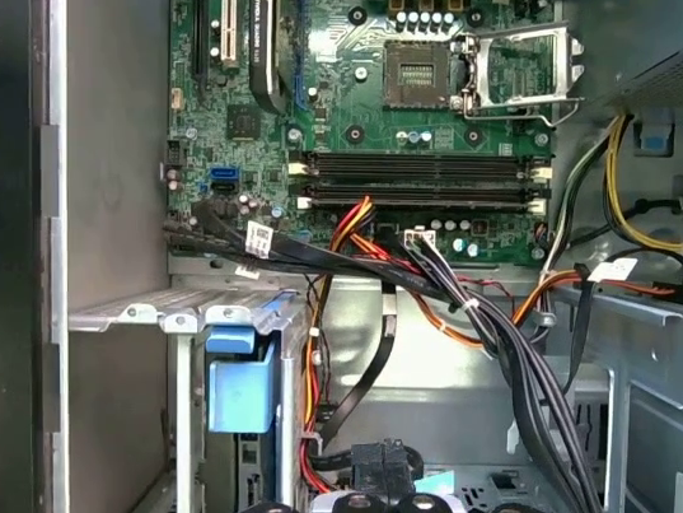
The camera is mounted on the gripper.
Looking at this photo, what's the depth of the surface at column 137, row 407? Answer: Estimated at 293mm.
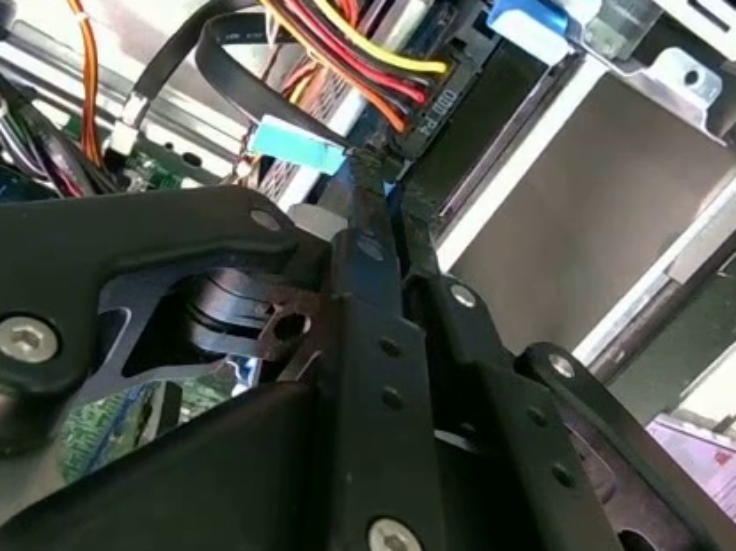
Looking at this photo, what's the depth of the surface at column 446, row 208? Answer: Estimated at 171mm.
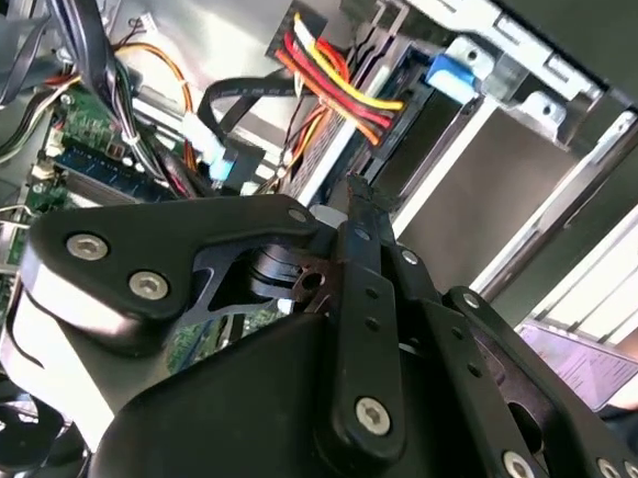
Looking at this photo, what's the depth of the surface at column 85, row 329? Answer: Estimated at 69mm.
